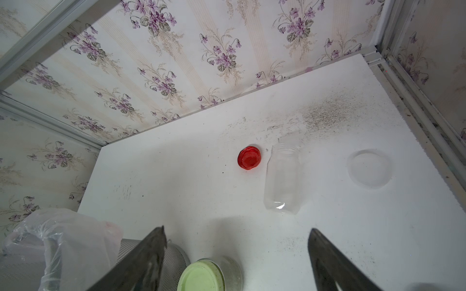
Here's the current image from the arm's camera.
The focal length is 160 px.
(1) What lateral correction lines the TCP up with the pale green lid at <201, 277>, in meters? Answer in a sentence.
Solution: The horizontal offset in the image from the tool tip to the pale green lid at <201, 277> is 0.057 m left.
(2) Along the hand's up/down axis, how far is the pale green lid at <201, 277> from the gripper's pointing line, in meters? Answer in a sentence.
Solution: The end-effector-frame vertical offset from the gripper line to the pale green lid at <201, 277> comes out to 0.219 m down.
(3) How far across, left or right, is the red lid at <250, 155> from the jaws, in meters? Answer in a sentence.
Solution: The left/right gap between the gripper fingers and the red lid at <250, 155> measures 0.039 m right.
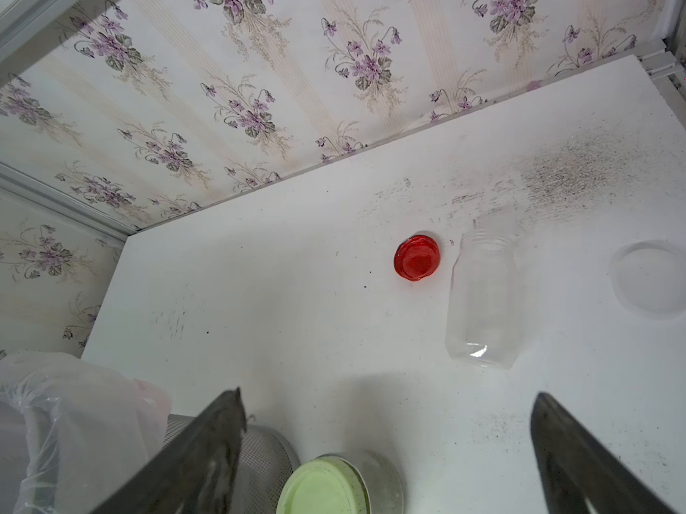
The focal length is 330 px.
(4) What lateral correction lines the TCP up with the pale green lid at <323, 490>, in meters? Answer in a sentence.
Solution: The horizontal offset in the image from the tool tip to the pale green lid at <323, 490> is 0.053 m left.
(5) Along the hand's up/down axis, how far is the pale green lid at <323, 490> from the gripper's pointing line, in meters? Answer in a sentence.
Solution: The end-effector-frame vertical offset from the gripper line to the pale green lid at <323, 490> comes out to 0.225 m down.
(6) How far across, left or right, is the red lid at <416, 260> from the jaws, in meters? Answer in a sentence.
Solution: The left/right gap between the gripper fingers and the red lid at <416, 260> measures 0.044 m right.
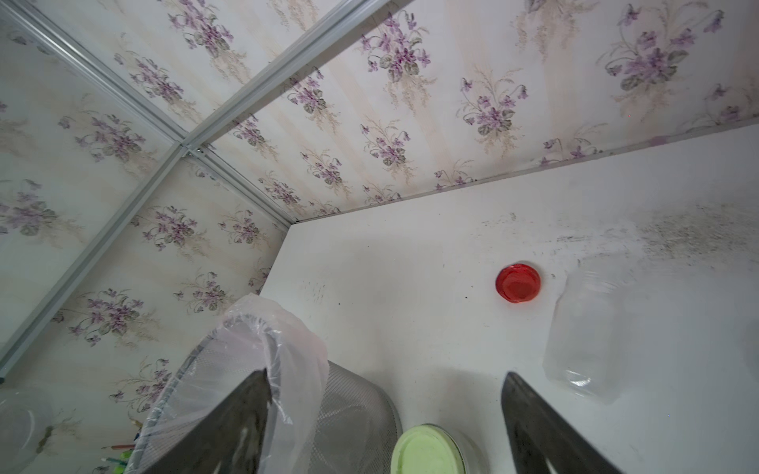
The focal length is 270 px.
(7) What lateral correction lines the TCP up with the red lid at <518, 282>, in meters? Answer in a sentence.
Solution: The horizontal offset in the image from the tool tip to the red lid at <518, 282> is 0.217 m right.
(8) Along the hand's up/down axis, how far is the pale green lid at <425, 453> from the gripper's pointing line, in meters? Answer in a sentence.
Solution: The end-effector-frame vertical offset from the gripper line to the pale green lid at <425, 453> comes out to 0.245 m down.
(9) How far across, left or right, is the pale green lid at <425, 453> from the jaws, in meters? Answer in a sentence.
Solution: The left/right gap between the gripper fingers and the pale green lid at <425, 453> measures 0.046 m right.
